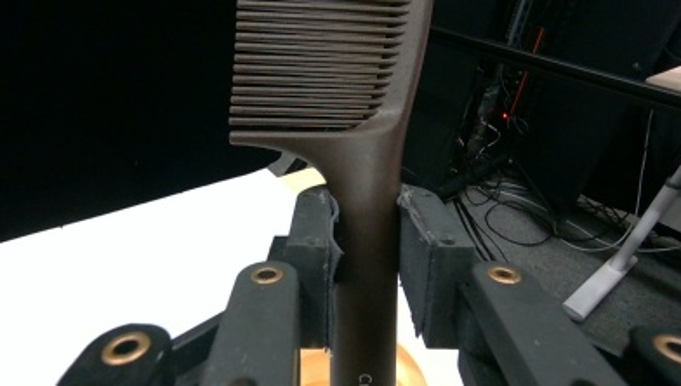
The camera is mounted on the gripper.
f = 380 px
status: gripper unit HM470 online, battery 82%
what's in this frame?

A two-jaw gripper is holding a dark comb upright by its handle over a white tabletop, with cables and dark equipment in the background.

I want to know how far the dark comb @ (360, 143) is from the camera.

0.08 m.

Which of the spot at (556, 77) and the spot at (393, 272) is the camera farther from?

The spot at (556, 77).

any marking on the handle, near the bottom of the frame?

Yes, there's some small light lettering, partly cut off.

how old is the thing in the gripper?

Can't tell its age from a photo.

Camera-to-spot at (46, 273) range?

0.33 m.

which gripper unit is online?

HM470

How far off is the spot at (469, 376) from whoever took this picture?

0.07 m.

